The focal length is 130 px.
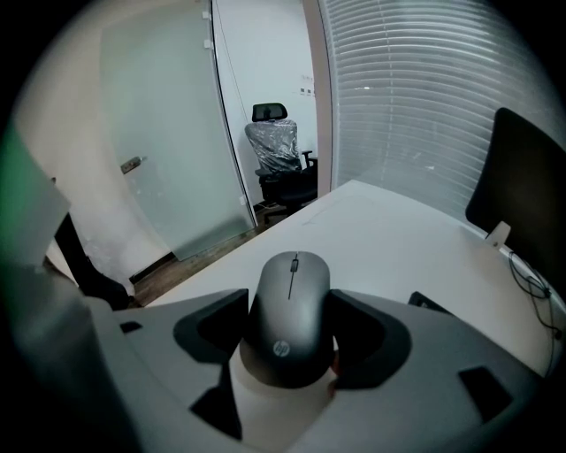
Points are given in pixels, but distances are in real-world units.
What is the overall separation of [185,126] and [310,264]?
3.994 feet

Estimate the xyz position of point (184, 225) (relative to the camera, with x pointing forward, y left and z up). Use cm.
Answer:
(103.5, 92.2, 1.6)

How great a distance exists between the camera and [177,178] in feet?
2.75

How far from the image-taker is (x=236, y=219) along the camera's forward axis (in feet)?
4.26

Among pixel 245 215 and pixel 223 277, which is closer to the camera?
pixel 223 277

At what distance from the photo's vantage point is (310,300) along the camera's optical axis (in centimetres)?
8.5

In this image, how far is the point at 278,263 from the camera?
109 millimetres

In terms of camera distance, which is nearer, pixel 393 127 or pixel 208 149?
pixel 393 127

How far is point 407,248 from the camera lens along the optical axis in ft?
0.51

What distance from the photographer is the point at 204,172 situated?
93.5 cm

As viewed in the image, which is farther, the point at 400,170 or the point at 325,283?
the point at 400,170

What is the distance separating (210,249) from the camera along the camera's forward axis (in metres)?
1.27

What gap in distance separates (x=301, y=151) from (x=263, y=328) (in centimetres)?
150.7

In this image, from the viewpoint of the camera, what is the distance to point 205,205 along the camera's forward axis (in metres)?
1.07

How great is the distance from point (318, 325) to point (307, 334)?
1.1 centimetres

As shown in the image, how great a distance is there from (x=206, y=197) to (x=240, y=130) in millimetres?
749

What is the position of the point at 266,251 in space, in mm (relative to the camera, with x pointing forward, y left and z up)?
(188, 29, -36)

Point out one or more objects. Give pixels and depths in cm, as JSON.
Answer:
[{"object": "mouse", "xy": [289, 313], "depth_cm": 7.7}]
